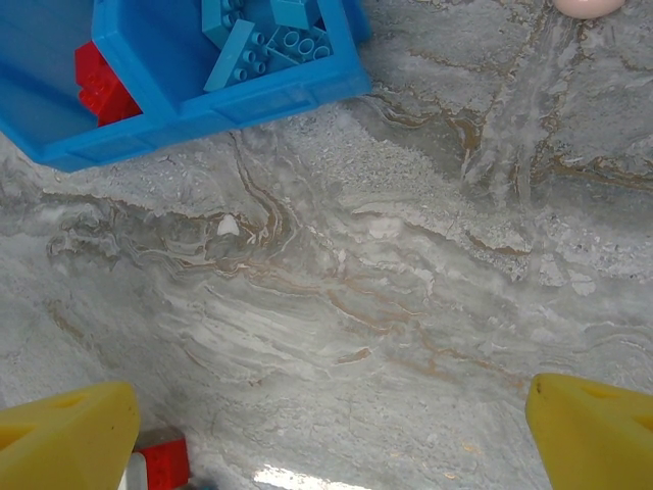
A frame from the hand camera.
The picture puts the surface at (82, 377) at a depth of 367mm.
Depth comparison of the surface at (557, 288) and the surface at (67, 199): the farther is the surface at (67, 199).
Between the surface at (383, 366) and the surface at (100, 289), the one that lies farther from the camera is the surface at (100, 289).
